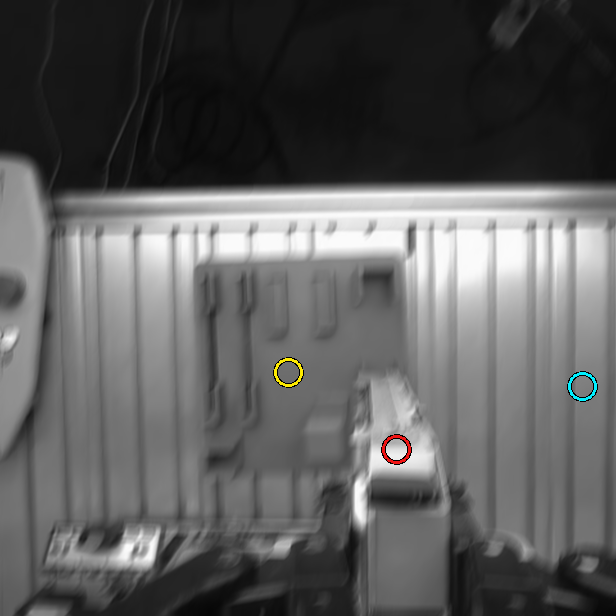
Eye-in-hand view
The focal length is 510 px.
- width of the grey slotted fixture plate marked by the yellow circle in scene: 20 centimeters
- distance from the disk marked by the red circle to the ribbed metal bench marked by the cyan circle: 43 centimeters
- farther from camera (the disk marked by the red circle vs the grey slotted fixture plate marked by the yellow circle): the grey slotted fixture plate
